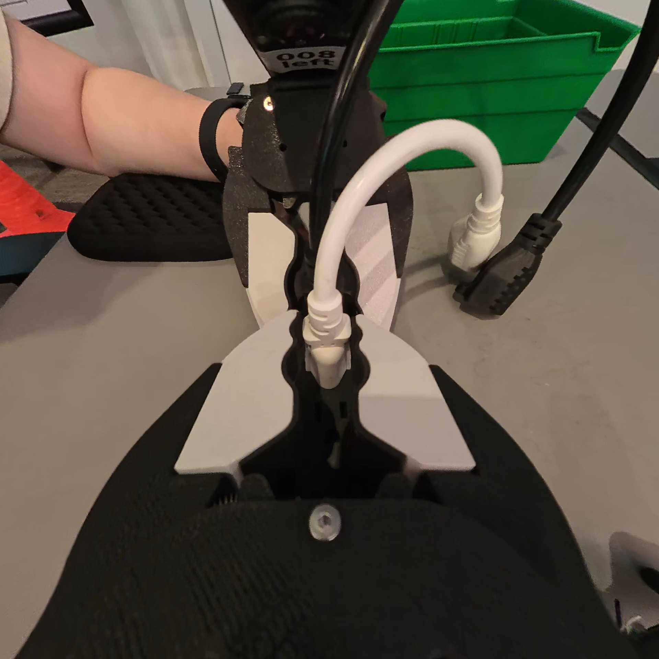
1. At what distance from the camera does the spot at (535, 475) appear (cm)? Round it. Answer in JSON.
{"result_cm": 6}
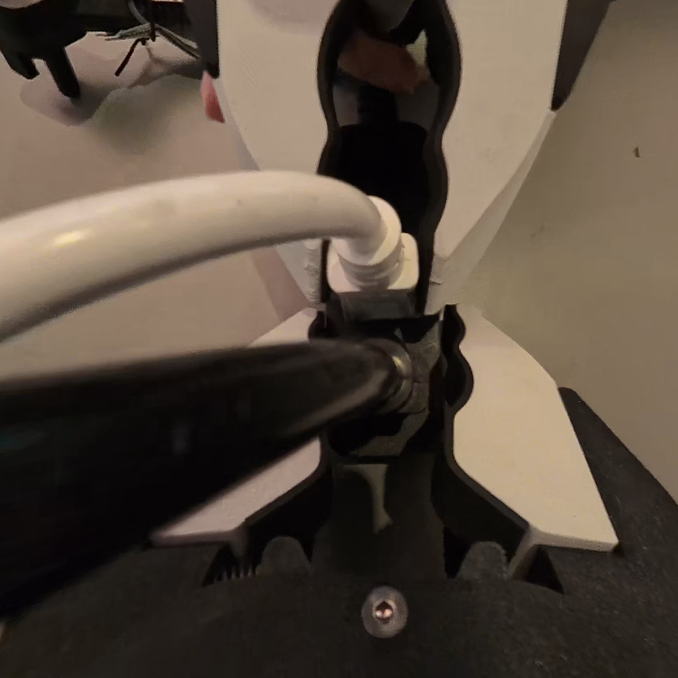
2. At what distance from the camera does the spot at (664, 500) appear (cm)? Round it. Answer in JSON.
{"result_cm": 6}
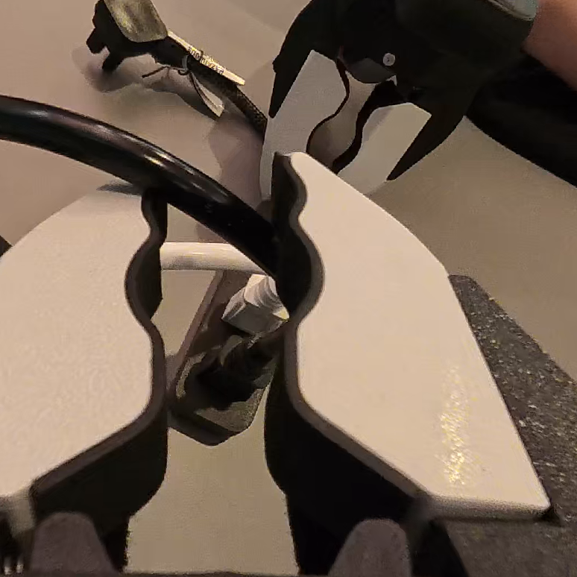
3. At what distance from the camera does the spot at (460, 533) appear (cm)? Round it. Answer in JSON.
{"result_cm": 7}
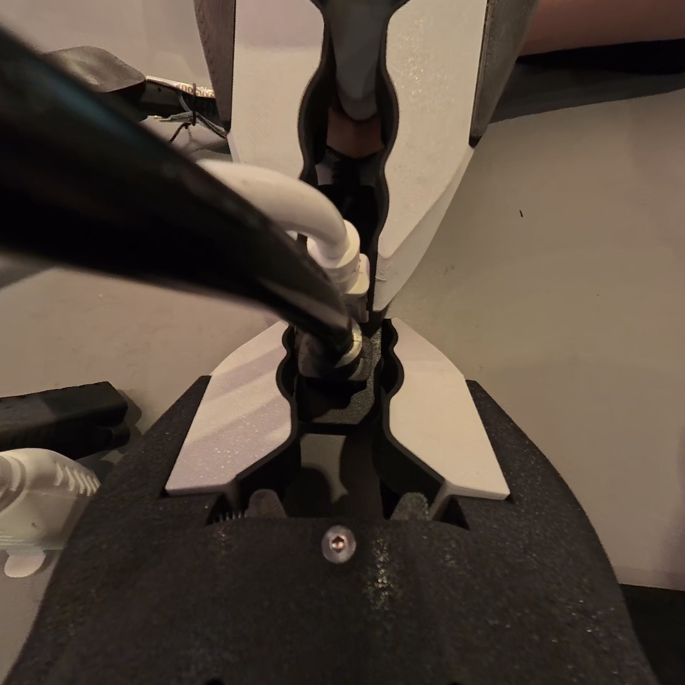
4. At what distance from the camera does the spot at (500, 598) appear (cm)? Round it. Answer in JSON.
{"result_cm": 4}
